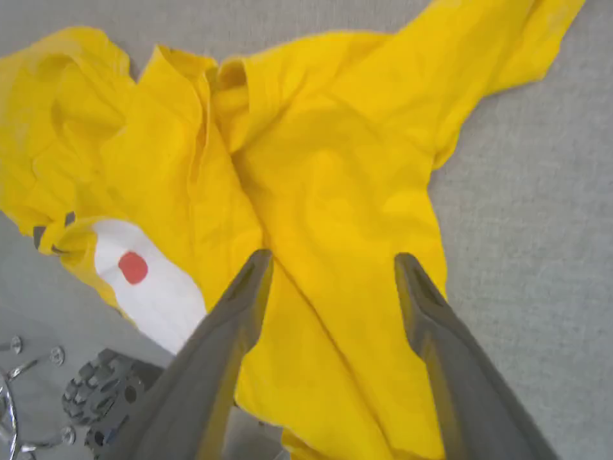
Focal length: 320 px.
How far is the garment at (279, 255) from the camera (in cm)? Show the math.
True size ≈ 17.1 cm
Endpoints: (279, 46), (279, 426)
Apparent size = 426 - 46 = 380 px
Distance from the camera = focal length * true size / apparent size = 320 * 17.1 / 380 = 14.4 cm
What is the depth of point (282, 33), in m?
0.165
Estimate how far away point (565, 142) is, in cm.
12.7
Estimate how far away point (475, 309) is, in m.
0.135
